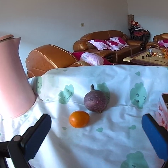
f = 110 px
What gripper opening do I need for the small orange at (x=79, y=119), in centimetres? 4.1 centimetres
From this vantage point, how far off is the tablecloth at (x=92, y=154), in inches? 5.8 inches
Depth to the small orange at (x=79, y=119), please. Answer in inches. 7.6 inches
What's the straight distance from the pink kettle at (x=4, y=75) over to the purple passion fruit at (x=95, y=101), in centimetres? 23.2 centimetres
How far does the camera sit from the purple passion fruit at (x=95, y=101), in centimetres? 21.8 centimetres
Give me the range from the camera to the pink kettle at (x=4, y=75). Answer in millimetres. 197 millimetres
